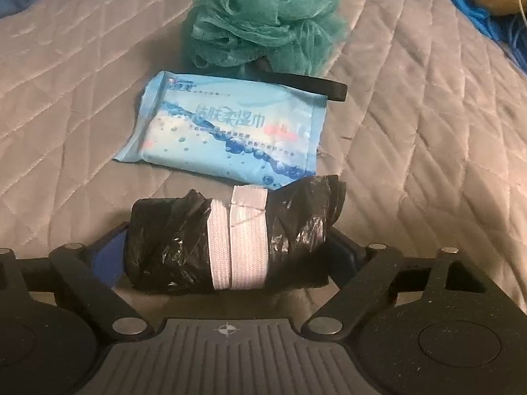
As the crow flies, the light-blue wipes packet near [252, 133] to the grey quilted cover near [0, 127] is 18.4 centimetres.
